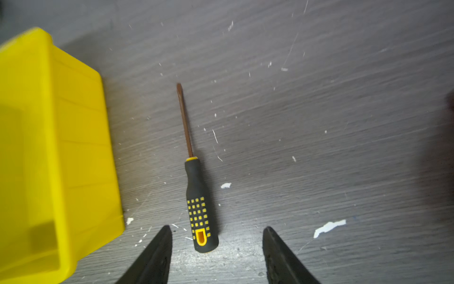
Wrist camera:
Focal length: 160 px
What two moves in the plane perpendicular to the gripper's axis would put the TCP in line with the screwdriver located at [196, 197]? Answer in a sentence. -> You'd move 29 millimeters to the left and 38 millimeters down.
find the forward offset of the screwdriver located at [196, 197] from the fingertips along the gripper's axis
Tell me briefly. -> Something like 67 millimeters.
